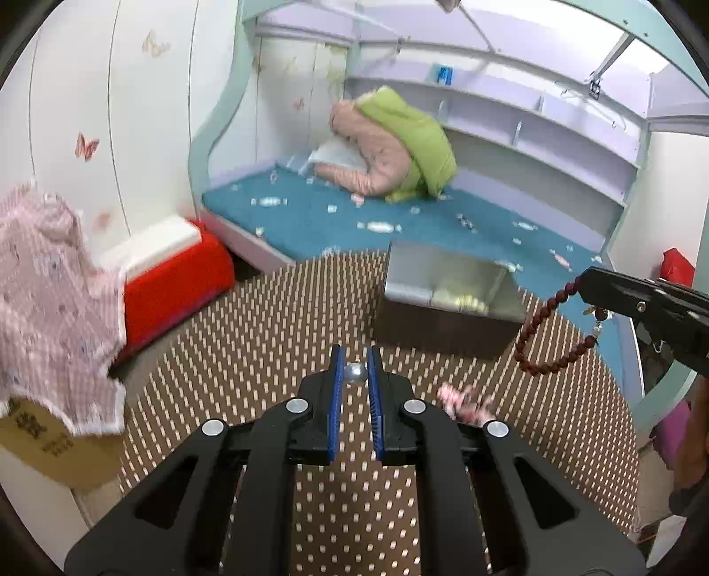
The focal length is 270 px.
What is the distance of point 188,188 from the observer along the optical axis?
3.683ft

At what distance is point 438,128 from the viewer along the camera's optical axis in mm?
1197

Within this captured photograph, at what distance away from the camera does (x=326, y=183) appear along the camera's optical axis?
135.9 cm

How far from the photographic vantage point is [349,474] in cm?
17.0

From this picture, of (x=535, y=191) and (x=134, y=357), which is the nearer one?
(x=134, y=357)

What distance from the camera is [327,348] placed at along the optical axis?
0.26 meters

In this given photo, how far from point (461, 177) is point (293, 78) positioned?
3.911 feet

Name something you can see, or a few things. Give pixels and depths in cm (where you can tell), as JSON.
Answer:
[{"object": "silver pearl bead", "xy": [356, 373], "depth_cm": 11.8}, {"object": "brown dotted table", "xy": [248, 337], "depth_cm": 26.2}, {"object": "green-pink quilt", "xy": [399, 142], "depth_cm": 111.6}, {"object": "bracelet", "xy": [539, 328]}, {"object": "open silver metal box", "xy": [448, 288], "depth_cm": 32.1}]

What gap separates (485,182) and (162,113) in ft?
5.78

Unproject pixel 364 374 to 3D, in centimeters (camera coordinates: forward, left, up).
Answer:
(12.0, -0.5, -4.1)

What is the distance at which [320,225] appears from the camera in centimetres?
101.8

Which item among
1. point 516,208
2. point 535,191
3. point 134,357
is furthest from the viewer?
point 516,208

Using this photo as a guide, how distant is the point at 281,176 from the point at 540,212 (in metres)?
1.52

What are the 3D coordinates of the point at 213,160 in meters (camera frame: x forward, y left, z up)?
(1.148, 0.721, 0.636)

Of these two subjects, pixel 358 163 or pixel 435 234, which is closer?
pixel 435 234

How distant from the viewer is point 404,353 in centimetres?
26.5

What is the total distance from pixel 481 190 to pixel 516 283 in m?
1.46

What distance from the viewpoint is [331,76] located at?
1426 millimetres
